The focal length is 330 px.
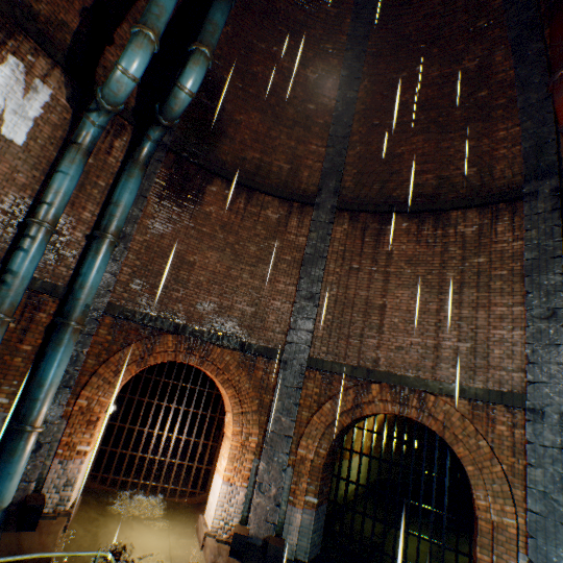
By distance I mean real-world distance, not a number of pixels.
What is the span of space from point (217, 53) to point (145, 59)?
4.47 meters

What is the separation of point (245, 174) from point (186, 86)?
361 cm

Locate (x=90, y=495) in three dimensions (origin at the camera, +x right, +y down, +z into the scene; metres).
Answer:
(-5.33, 5.96, 9.06)

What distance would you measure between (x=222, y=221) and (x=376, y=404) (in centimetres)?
662

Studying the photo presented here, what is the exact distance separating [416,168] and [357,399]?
7.11 metres

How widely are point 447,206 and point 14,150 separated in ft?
35.1

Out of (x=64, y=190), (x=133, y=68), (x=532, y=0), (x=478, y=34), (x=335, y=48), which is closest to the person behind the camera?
(x=133, y=68)

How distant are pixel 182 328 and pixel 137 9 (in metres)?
8.61

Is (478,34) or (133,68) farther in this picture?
(478,34)

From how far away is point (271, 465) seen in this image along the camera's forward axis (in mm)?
8276

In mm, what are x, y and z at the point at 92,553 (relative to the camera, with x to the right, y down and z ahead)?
(-2592, 3711, 4458)

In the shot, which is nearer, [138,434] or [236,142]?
[236,142]

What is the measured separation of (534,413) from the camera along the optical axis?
678 cm

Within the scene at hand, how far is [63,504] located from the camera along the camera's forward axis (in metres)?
7.09

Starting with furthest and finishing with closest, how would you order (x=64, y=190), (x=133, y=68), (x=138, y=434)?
(x=138, y=434) → (x=64, y=190) → (x=133, y=68)

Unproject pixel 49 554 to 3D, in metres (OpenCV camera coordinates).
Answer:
(-3.00, 3.52, 4.19)

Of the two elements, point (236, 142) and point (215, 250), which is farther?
point (236, 142)

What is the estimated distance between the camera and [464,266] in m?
8.85

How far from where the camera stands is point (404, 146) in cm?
1073

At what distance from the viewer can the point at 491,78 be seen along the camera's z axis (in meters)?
9.57

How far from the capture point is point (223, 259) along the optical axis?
9.81 m

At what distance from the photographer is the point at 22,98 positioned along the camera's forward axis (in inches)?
268

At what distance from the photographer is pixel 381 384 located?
8.53m
